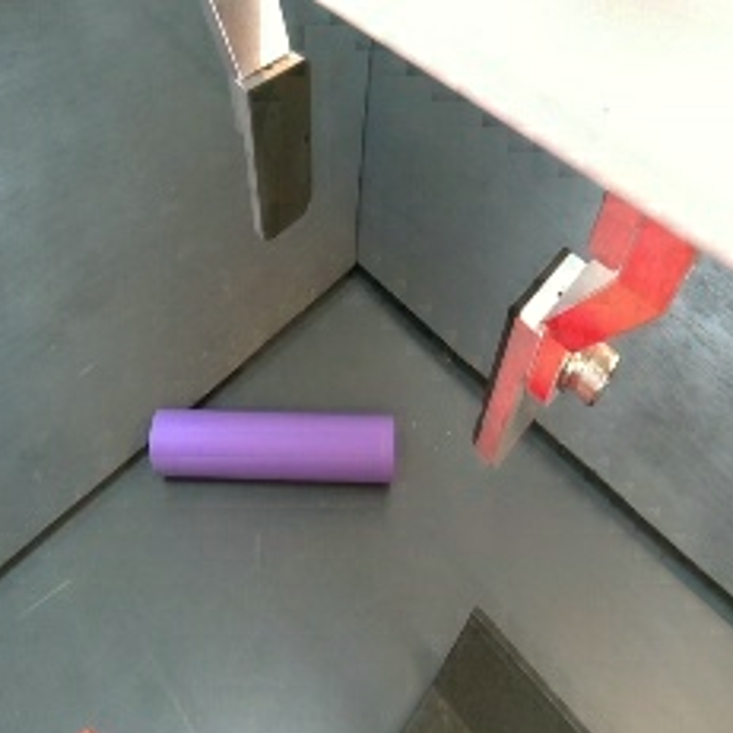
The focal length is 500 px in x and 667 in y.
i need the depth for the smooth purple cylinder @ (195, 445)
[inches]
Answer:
about 12.0 inches
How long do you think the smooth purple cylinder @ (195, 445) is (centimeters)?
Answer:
about 14.9 centimeters
